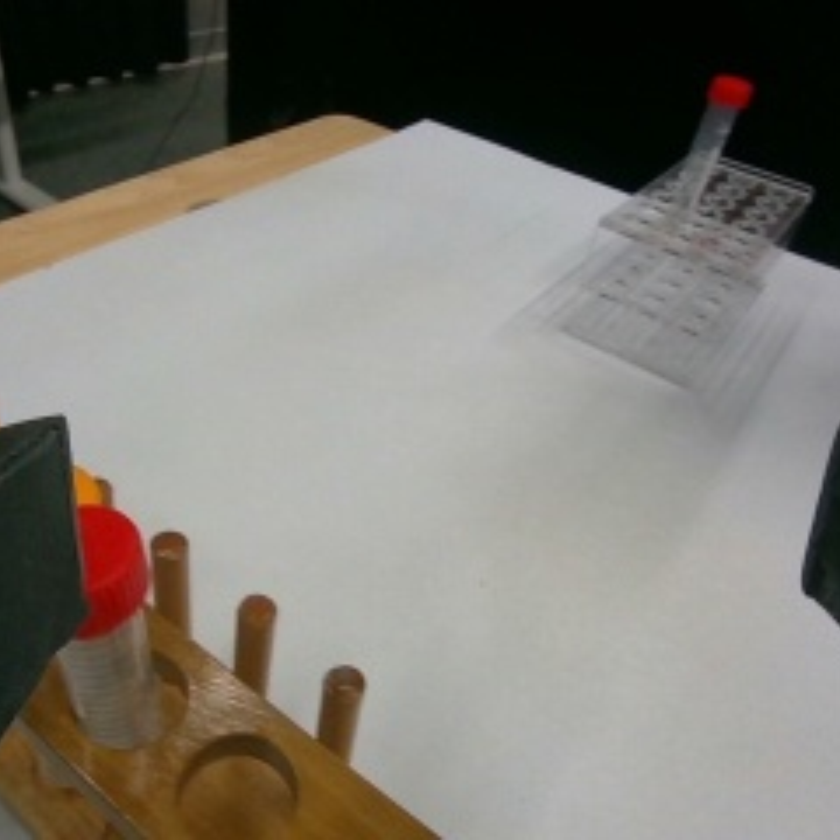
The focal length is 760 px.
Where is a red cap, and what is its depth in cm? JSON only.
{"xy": [117, 568], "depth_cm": 12.7}
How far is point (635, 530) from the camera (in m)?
0.330
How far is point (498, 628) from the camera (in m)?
0.282
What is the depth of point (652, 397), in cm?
40.7
